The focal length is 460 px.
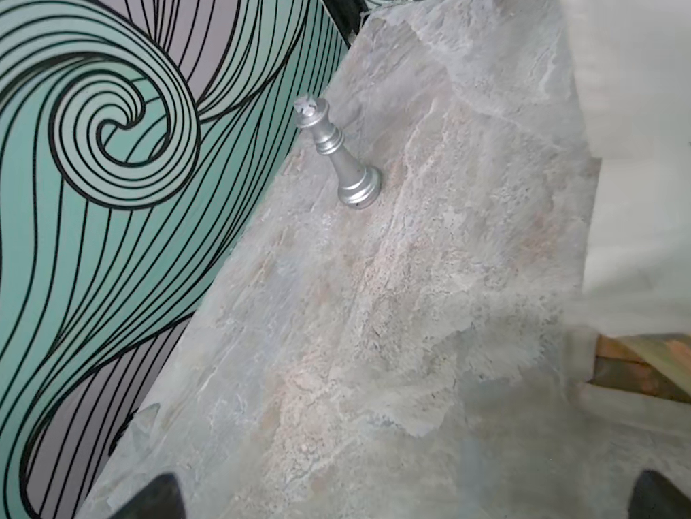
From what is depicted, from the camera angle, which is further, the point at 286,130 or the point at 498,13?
the point at 286,130

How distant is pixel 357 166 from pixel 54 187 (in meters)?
0.19

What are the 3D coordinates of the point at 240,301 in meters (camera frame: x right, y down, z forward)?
(-0.068, 0.025, 0.324)

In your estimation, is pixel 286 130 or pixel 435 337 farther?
pixel 286 130

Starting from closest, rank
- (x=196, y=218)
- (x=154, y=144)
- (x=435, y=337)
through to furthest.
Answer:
(x=435, y=337) → (x=154, y=144) → (x=196, y=218)

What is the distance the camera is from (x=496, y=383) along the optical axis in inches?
8.08

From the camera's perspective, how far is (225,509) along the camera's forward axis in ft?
0.82

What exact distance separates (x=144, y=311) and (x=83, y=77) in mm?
155

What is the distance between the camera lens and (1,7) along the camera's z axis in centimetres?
27.7

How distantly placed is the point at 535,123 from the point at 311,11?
11.60 inches

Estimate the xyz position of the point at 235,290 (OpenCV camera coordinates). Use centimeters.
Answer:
(-7.3, 1.9, 33.3)

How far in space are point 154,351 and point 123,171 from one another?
0.13 m

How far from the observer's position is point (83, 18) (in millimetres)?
309

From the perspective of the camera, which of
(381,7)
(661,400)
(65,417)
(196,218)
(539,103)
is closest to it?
(661,400)

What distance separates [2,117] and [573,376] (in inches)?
12.99

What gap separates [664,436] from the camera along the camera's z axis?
159 millimetres

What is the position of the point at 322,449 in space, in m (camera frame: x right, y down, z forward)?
(-0.010, 0.087, 0.236)

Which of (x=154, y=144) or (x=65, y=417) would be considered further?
(x=154, y=144)

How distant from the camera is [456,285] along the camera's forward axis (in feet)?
0.79

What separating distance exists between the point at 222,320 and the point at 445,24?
0.937 ft

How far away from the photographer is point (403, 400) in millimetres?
226

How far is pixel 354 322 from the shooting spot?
0.867 feet

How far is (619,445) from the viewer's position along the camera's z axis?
0.17 metres
